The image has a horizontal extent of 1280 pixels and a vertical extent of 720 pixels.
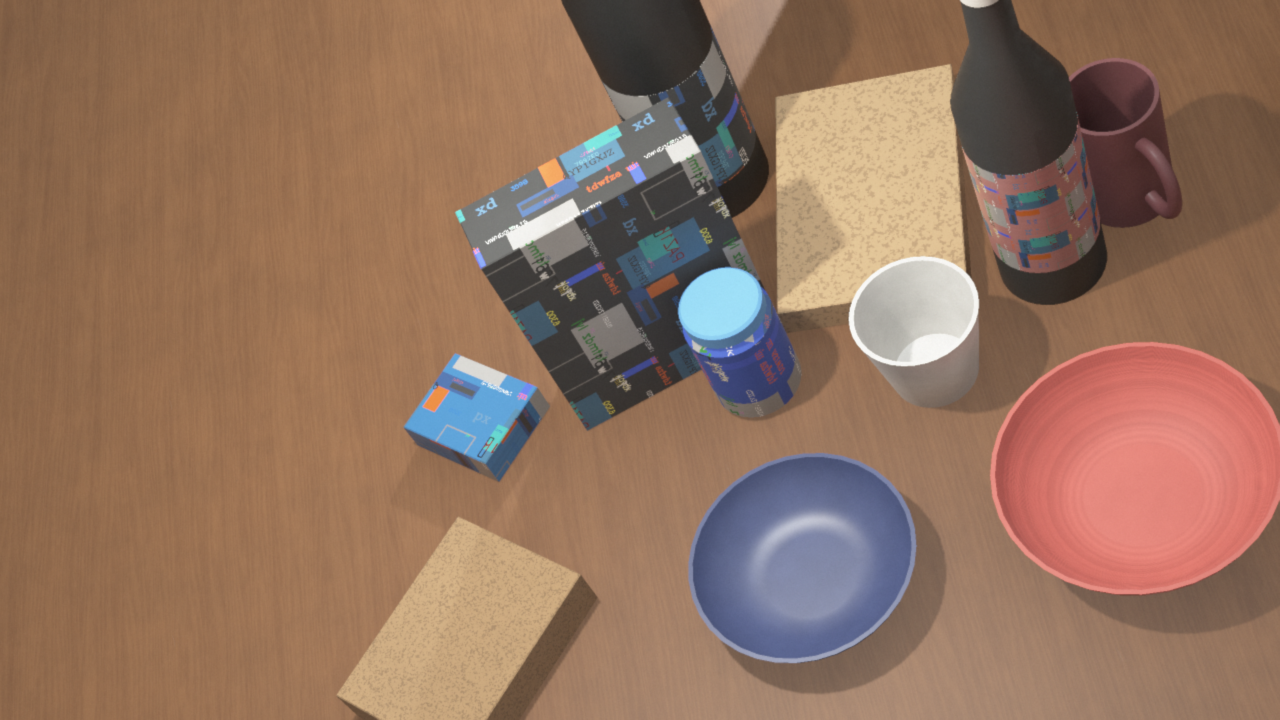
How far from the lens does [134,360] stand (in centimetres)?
164.9

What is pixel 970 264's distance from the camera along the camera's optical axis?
1437mm

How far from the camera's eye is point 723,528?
135.9 cm

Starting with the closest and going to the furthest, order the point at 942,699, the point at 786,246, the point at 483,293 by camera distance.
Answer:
the point at 942,699, the point at 786,246, the point at 483,293

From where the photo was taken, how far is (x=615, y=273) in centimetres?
135.2

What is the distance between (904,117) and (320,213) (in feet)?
1.64

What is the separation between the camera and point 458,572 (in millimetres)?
1389

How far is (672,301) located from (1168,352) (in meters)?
0.34

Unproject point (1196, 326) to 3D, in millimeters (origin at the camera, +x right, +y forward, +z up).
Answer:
(376, 1353, 23)

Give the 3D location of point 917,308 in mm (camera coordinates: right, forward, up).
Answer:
(193, 1394, 36)

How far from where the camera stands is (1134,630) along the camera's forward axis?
4.101ft

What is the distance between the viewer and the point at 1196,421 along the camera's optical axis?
1303 mm

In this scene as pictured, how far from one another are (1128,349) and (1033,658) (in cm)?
21.3

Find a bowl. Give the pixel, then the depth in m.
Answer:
(802, 558), 1.347 m

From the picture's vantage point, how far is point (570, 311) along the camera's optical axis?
4.472ft

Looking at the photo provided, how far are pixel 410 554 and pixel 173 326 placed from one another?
342mm

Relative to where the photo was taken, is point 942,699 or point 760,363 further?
point 760,363

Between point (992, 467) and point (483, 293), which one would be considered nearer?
point (992, 467)
